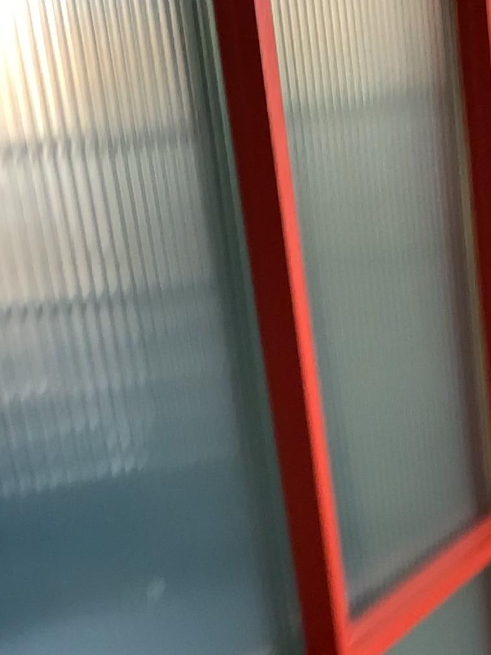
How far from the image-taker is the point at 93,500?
2.31 feet

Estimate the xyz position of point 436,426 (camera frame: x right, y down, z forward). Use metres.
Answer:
(0.25, 0.13, 1.39)

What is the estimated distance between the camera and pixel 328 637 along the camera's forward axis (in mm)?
838

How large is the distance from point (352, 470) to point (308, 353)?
20.3 inches

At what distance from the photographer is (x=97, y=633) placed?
695 mm

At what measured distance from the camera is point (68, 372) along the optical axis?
2.30 feet

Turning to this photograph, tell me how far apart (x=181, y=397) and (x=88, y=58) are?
9.6 inches

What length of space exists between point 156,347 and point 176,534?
138 mm

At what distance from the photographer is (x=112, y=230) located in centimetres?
73

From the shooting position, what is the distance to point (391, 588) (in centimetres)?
98

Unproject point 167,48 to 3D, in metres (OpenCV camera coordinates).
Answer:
(-0.06, -0.20, 0.78)

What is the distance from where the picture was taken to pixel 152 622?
2.42 feet

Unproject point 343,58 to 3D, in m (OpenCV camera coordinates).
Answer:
(0.12, -0.34, 1.37)

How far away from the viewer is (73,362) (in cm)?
70

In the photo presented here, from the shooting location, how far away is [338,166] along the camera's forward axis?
1.41 metres
